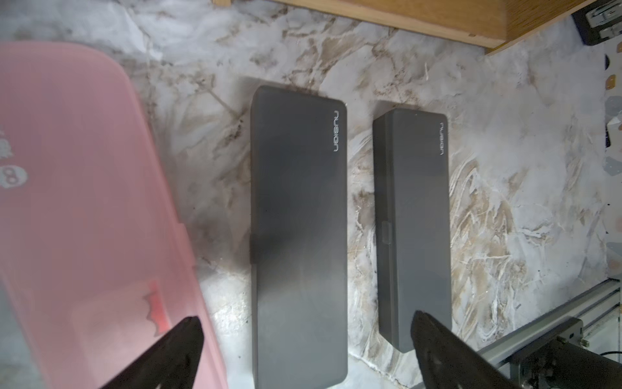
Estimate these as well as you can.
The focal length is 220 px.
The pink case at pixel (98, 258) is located 11.1 cm from the end effector's fingertips.
